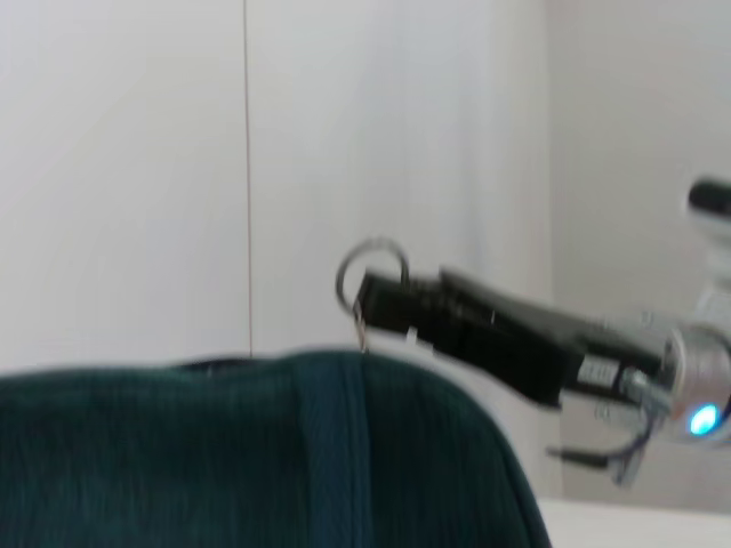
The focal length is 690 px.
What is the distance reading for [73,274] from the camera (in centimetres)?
52.5

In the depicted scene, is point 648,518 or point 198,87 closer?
point 198,87

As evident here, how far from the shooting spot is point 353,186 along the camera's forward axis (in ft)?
2.843

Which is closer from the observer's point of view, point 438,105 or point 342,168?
point 342,168

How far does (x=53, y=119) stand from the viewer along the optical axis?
1.698ft

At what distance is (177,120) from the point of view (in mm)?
622

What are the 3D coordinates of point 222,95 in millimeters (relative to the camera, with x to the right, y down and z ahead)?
(-131, -176, 673)

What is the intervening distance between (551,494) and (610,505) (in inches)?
5.63

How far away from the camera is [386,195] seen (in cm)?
93.7

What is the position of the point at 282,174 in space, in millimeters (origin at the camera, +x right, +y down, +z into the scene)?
(-81, -111, 746)

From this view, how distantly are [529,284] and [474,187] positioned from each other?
0.330 meters

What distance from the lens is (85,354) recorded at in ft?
1.741

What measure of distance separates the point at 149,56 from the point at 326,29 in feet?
0.962

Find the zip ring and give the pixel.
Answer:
(371, 266)

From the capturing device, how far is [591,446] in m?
1.551

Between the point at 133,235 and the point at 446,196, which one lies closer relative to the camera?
the point at 133,235

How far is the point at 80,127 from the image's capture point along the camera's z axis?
538mm

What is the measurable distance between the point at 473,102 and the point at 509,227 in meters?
0.269
